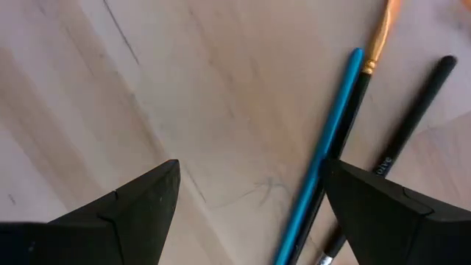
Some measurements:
- Need to move the gripper toward the dark brush at (412,110) — which way sideways should it go?
- Right
- If the camera stays put, does the blue-handled brush at (322,155) need to go right or left to end up horizontally centred?
- Left
- Say whether the dark brush at (412,110) appears up or down from the blue-handled brush at (322,155) in the image.
- Up
